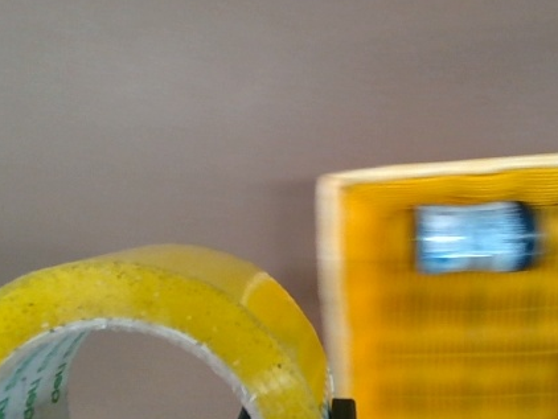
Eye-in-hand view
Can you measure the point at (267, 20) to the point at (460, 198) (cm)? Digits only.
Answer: 18.5
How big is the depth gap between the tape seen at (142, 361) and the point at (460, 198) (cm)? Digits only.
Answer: 7.3
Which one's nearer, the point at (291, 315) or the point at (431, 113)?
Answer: point at (291, 315)
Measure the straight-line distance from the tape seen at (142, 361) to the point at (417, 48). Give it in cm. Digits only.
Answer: 31.5
